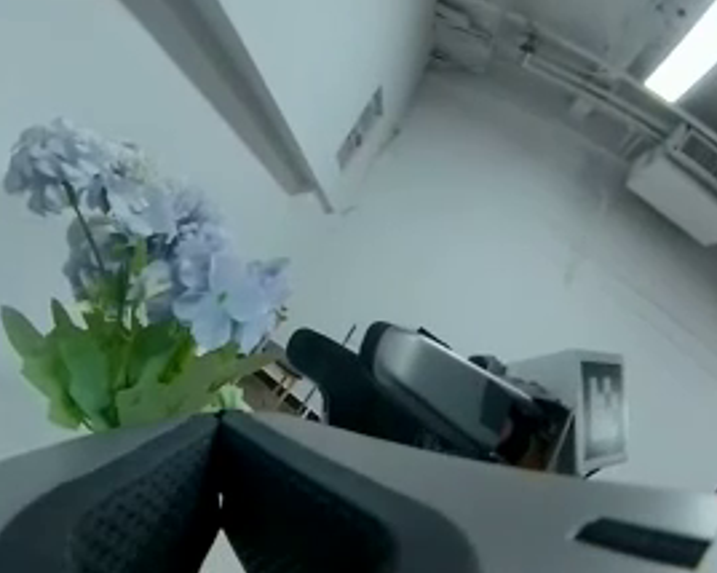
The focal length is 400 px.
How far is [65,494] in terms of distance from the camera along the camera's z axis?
0.189 feet

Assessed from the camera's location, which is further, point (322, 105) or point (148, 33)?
point (322, 105)

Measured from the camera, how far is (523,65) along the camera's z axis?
2.76 metres

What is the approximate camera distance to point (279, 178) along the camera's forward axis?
7.304ft

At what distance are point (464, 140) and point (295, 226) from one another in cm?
156.2

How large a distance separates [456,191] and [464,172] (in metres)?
0.17

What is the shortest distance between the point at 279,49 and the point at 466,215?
226.5cm

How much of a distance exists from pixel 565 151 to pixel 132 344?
3.68 metres

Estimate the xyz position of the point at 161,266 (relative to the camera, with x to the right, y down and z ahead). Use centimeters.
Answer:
(-7.9, -0.7, 15.0)

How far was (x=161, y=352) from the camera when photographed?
0.17 metres

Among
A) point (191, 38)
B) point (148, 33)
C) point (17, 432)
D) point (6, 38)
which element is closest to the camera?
point (17, 432)

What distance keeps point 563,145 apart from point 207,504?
12.218 ft

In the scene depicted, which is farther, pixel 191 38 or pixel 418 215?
pixel 418 215

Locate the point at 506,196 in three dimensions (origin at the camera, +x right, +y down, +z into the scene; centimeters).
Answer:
(116.8, -66.0, 318.6)

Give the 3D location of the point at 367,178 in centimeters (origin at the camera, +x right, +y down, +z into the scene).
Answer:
(9.8, -86.3, 324.6)

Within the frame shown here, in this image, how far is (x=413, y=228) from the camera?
10.473ft

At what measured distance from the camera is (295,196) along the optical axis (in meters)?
2.58

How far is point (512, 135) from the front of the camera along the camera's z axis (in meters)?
3.23

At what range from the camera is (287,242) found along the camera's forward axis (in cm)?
288.5

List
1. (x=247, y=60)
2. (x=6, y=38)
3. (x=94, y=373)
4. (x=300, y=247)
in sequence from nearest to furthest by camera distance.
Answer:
(x=94, y=373), (x=6, y=38), (x=247, y=60), (x=300, y=247)

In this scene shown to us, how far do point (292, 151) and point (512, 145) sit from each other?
2052 mm

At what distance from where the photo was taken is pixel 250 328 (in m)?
0.18

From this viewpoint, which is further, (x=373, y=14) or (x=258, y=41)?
(x=373, y=14)
